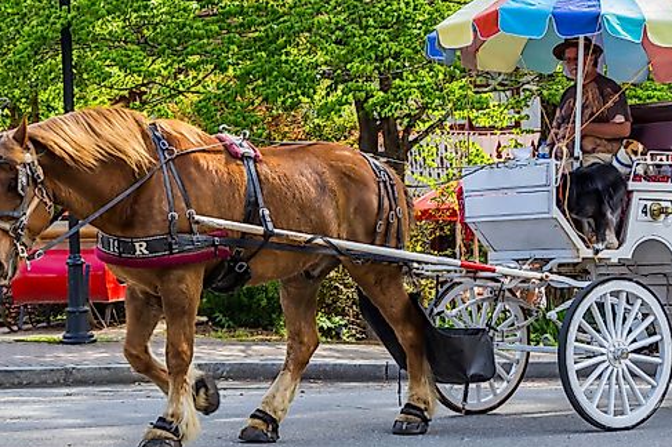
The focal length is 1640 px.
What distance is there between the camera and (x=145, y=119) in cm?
966

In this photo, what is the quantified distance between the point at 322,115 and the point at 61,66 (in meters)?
3.35

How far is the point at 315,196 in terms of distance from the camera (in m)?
10.3

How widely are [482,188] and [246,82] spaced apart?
726 cm

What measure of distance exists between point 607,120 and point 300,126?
10.3 metres

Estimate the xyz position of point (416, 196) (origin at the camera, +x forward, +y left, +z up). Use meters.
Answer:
(22.56, -1.10, 0.37)

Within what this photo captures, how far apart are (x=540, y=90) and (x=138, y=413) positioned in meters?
7.81

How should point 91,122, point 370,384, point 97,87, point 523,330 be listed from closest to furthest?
1. point 91,122
2. point 523,330
3. point 370,384
4. point 97,87

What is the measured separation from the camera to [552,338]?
15.5 metres

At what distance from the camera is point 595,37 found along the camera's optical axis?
1188cm

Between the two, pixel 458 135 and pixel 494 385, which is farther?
pixel 458 135

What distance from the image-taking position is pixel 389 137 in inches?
756

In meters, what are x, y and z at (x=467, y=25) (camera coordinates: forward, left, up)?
(10.68, -0.85, 1.29)

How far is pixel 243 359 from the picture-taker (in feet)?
52.5

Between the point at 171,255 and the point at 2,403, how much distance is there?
4.35 m

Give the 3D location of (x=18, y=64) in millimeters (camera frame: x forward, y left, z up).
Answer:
(18926, 3663, 1840)

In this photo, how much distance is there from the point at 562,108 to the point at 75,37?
884 centimetres

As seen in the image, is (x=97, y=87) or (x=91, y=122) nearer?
(x=91, y=122)

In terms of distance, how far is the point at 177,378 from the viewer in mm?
9305

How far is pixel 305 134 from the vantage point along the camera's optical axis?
20.5 metres

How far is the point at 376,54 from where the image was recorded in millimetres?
17142

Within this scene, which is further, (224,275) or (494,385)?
(494,385)

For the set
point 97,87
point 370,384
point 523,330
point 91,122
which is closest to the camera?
point 91,122
